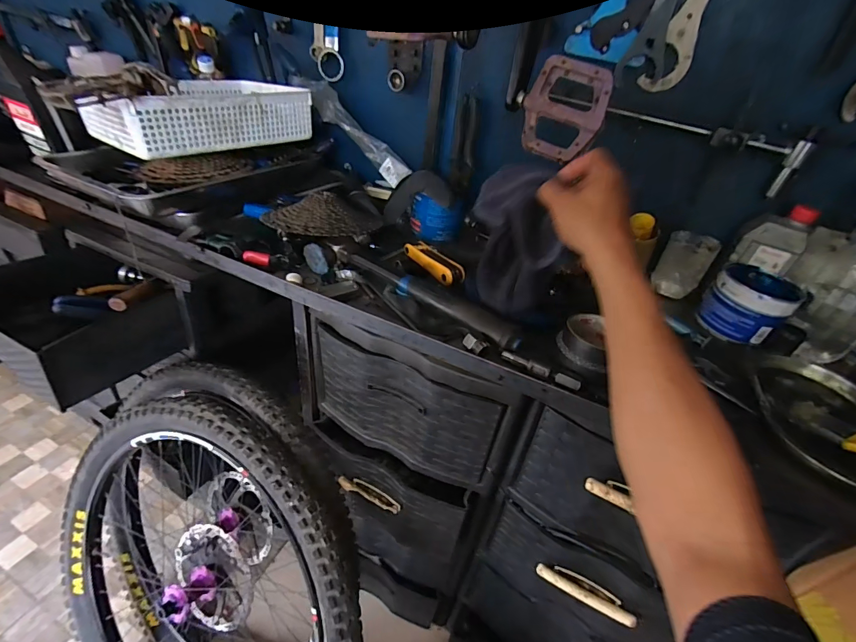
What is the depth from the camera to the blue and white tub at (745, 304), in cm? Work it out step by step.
Edges: (769, 273), (721, 339)
Physical span parallel to the image plane ≈ 12.6 cm
Span in pixels = √((769 - 721)² + (339 - 273)²) = 82 px
Focal length ≈ 400 px
Depth = focal length · physical span / span in pixels = 400 · 12.6 / 82 = 61.5 cm
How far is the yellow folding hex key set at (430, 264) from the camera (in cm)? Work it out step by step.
Edges: (405, 244), (462, 281)
Physical span parallel to the image plane ≈ 11.3 cm
Span in pixels = √((462 - 405)² + (281 - 244)²) = 68 px
Depth = focal length · physical span / span in pixels = 400 · 11.3 / 68 = 66.5 cm
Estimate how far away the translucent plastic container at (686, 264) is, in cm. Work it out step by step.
Edges: (699, 234), (667, 298)
Physical span parallel to the image plane ≈ 12.1 cm
Span in pixels = √((699 - 667)² + (298 - 234)²) = 72 px
Depth = focal length · physical span / span in pixels = 400 · 12.1 / 72 = 67.2 cm
